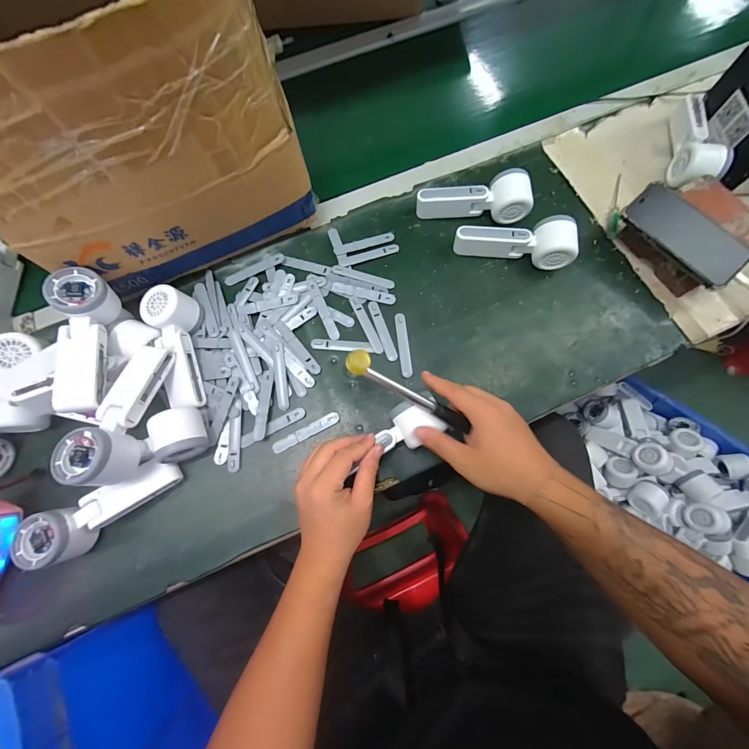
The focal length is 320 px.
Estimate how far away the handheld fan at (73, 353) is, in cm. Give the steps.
Opposite edges: (79, 267), (92, 412)
Physical size: about 16.8 cm
Apparent size = sqrt((92 - 79)^2 + (412 - 267)^2) = 146 px
Distance = focal length * physical size / apparent size = 320 * 16.8 / 146 = 36.8 cm
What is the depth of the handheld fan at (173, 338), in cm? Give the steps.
Opposite edges: (161, 284), (201, 407)
Physical size: about 17.5 cm
Apparent size = sqrt((201 - 161)^2 + (407 - 284)^2) = 129 px
Distance = focal length * physical size / apparent size = 320 * 17.5 / 129 = 43.4 cm
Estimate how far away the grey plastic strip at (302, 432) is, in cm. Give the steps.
Opposite edges: (272, 450), (339, 415)
Physical size: about 10.0 cm
Apparent size = sqrt((339 - 272)^2 + (450 - 415)^2) = 76 px
Distance = focal length * physical size / apparent size = 320 * 10.0 / 76 = 42.1 cm
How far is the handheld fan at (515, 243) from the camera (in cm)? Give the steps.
Opposite edges: (453, 252), (578, 238)
Physical size: about 18.2 cm
Apparent size = sqrt((578 - 453)^2 + (252 - 238)^2) = 126 px
Distance = focal length * physical size / apparent size = 320 * 18.2 / 126 = 46.2 cm
